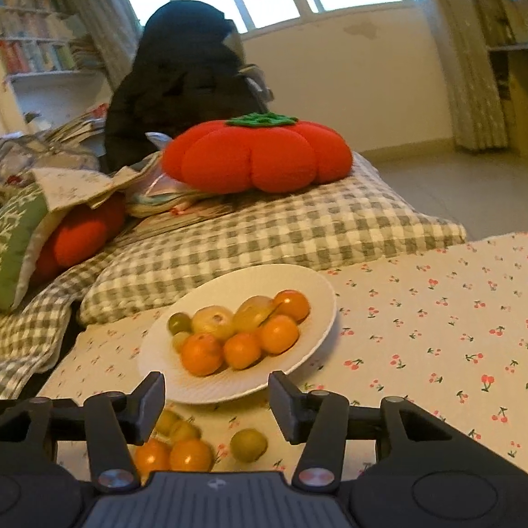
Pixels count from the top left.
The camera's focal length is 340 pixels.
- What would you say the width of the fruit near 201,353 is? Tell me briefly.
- Close to 4.1 centimeters.
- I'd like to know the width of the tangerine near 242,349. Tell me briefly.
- Best guess: 3.7 centimeters.
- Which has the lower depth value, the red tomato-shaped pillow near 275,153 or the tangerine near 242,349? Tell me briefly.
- The tangerine, I think.
